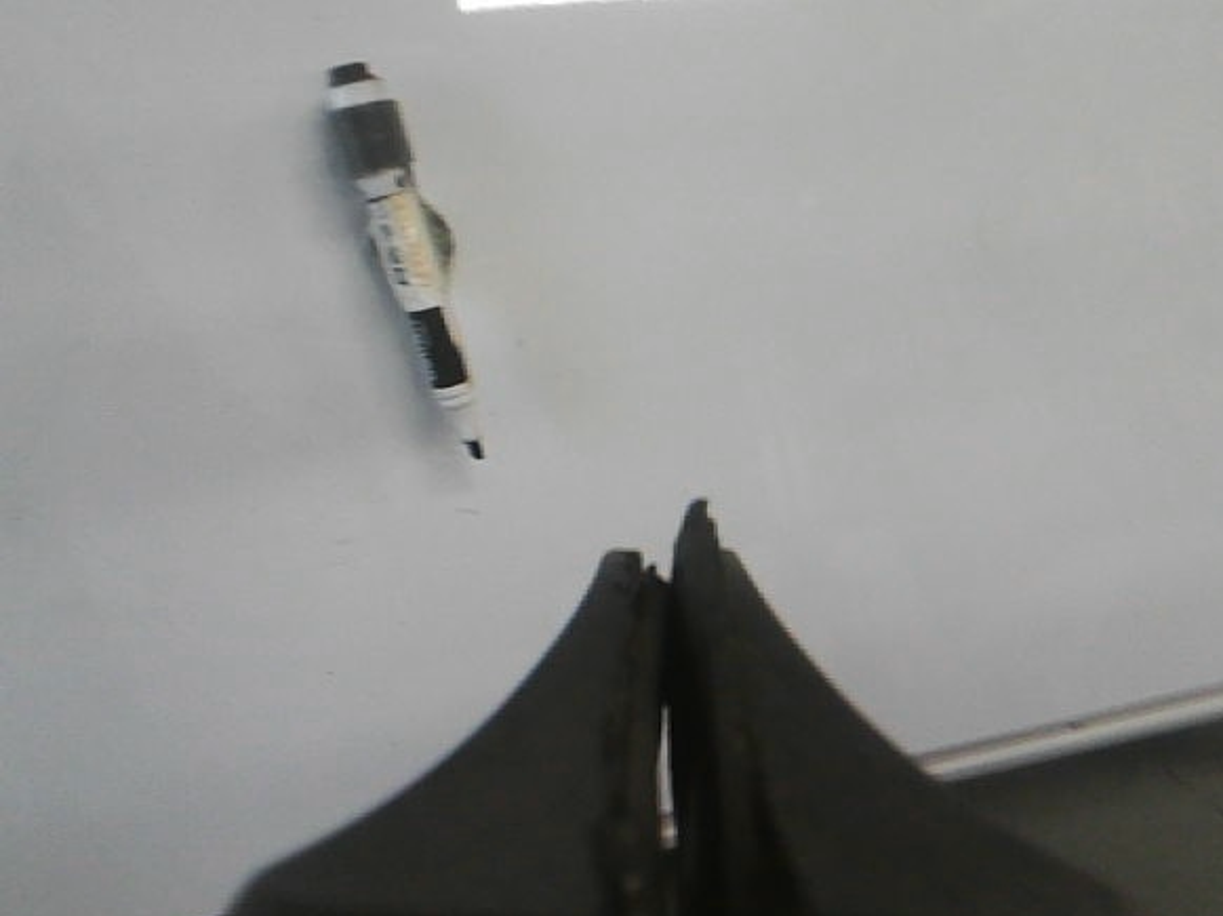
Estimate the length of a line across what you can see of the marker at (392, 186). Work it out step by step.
Physical span ≈ 12.1 cm
Endpoints: (347, 63), (475, 413)
Apparent span = √((475 − 347)² + (413 − 63)²) = 373 px
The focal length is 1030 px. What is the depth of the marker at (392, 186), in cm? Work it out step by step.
Distance = focal length × physical span ÷ apparent span = 1030 × 12.1 ÷ 373 = 33.4 cm
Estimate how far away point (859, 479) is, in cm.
43.6
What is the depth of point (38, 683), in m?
0.379
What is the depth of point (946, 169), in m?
0.404
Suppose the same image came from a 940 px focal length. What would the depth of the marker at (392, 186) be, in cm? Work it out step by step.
Distance = focal length × physical span ÷ apparent span = 940 × 12.1 ÷ 373 = 30.5 cm
